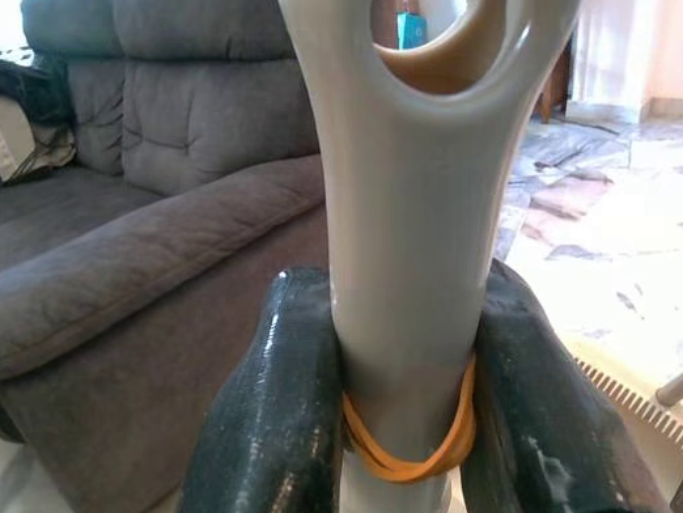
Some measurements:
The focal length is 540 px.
Tell me the distance from the viewpoint to the spot at pixel <98, 355>. Use millimeters.
approx. 786 mm
Checking: how far is the spot at pixel <45, 422> from my camera right now? Use millimeters.
approx. 773 mm
Tell me how far into the scene the spot at pixel <97, 249> sits, measured from the camera. Use millimeters.
approx. 826 mm
Would you say the spot at pixel <382, 306> sits under 100 mm away from the camera?
yes
